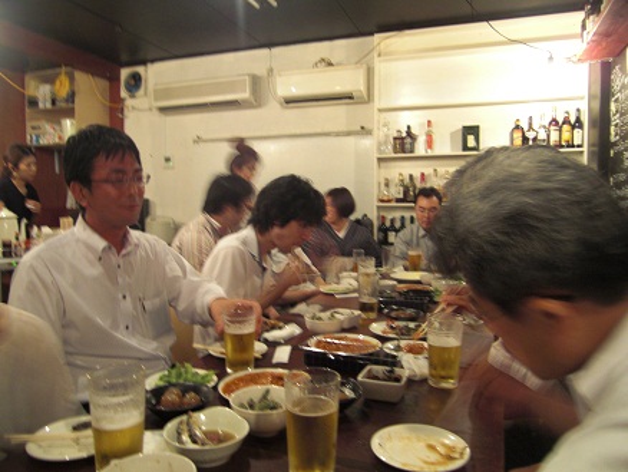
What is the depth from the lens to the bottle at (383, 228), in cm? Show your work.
Edges: (383, 214), (382, 245)
Real size parallel to the image plane ~ 26.7 cm
Apparent size = sqrt((383 - 382)**2 + (245 - 214)**2) = 31 px
Focal length ~ 510 px
Distance from the camera = focal length * real size / apparent size = 510 * 26.7 / 31 = 439.3 cm
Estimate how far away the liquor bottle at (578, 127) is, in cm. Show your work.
Edges: (577, 107), (577, 147)
Real size parallel to the image plane ~ 29.9 cm
Apparent size = 147 - 107 = 40 px
Distance from the camera = focal length * real size / apparent size = 510 * 29.9 / 40 = 381.2 cm
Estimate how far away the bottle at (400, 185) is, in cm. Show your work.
Edges: (400, 172), (399, 201)
Real size parallel to the image plane ~ 24.4 cm
Apparent size = sqrt((400 - 399)**2 + (201 - 172)**2) = 29 px
Distance from the camera = focal length * real size / apparent size = 510 * 24.4 / 29 = 429.1 cm
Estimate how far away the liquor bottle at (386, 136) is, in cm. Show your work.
Edges: (385, 118), (385, 154)
Real size parallel to the image plane ~ 30.3 cm
Apparent size = 154 - 118 = 36 px
Distance from the camera = focal length * real size / apparent size = 510 * 30.3 / 36 = 429.2 cm
